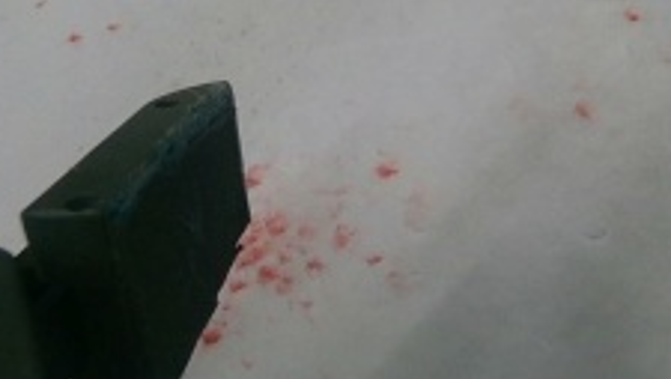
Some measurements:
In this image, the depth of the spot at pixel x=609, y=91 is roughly 137 mm.
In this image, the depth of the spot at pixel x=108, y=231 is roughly 74 mm.
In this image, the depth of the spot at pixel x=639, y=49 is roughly 139 mm.
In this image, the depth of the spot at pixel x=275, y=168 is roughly 157 mm.
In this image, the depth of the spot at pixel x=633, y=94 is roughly 135 mm.
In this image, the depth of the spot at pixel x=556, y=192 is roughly 130 mm.
